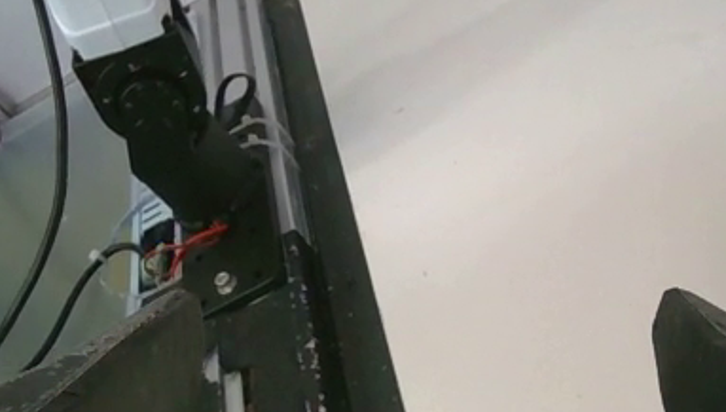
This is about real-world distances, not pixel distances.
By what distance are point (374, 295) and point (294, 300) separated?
0.159 feet

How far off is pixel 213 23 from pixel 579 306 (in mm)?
493

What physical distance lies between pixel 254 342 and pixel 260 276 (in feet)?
0.140

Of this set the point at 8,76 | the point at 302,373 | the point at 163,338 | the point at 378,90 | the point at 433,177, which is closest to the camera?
the point at 163,338

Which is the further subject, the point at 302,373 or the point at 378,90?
the point at 378,90

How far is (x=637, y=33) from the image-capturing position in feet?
1.616

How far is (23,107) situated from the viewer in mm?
848

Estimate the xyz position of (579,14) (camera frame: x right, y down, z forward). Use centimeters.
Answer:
(14.3, -12.7, 53.1)

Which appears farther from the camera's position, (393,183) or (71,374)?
(393,183)

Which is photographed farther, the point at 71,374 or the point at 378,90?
the point at 378,90

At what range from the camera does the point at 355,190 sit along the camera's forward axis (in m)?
0.529

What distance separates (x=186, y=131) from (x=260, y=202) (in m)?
0.075

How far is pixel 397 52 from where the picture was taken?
603 mm

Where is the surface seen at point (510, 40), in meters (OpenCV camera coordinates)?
(0.101, -0.112, 0.548)

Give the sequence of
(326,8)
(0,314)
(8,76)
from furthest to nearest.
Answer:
(8,76), (326,8), (0,314)

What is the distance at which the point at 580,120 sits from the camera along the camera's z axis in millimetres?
470

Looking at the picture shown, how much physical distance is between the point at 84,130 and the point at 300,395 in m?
0.414

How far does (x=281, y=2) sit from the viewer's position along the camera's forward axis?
0.769m

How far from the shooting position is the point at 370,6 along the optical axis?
0.661m

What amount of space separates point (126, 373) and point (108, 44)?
378 millimetres

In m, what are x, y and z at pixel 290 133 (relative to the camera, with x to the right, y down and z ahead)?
(-0.052, -0.054, 0.620)

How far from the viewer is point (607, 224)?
41.5 cm

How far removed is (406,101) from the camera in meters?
0.561
